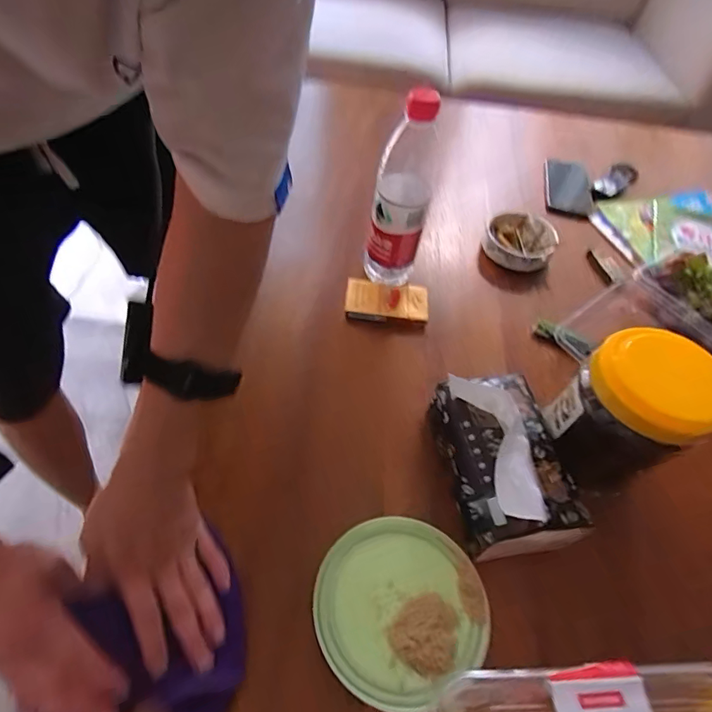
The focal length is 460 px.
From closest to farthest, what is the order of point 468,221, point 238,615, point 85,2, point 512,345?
point 85,2 < point 238,615 < point 512,345 < point 468,221

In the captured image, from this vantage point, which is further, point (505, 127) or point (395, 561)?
point (505, 127)

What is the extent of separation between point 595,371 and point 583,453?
85 mm

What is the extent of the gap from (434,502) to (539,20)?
1638mm

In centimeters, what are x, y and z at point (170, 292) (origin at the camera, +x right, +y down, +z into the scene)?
(-12.9, -4.4, 31.7)

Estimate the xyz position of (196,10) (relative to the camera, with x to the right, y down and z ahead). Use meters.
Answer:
(-0.076, -0.163, 0.223)

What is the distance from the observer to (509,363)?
53.7 centimetres

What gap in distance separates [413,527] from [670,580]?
226mm

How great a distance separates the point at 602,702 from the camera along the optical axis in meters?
0.278

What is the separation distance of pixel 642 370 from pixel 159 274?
0.357 m

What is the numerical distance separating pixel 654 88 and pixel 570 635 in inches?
53.41

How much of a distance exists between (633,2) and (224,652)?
1733mm

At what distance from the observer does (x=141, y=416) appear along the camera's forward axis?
0.334m

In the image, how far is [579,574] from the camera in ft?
1.292

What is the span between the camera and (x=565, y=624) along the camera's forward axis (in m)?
0.376

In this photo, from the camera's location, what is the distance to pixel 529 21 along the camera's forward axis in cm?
149.1

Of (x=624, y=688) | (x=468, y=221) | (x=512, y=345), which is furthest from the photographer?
(x=468, y=221)

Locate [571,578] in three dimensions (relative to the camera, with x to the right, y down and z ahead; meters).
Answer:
(0.183, 0.190, 0.394)

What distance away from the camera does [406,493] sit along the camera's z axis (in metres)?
0.434

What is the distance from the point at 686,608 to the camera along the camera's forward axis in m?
0.393

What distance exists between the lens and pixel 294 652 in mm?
350

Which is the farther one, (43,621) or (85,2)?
(43,621)

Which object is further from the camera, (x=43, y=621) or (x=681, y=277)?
(x=681, y=277)
